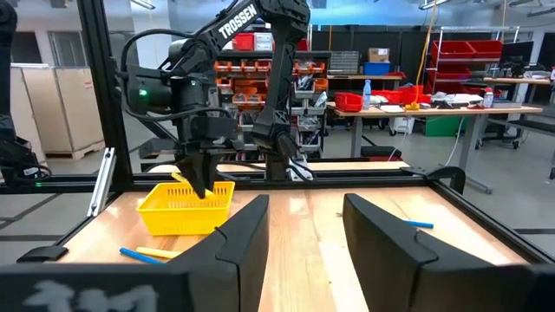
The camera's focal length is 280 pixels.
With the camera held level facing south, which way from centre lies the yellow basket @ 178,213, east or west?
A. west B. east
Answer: B. east
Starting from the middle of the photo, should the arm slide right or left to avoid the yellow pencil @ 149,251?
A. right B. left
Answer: A. right
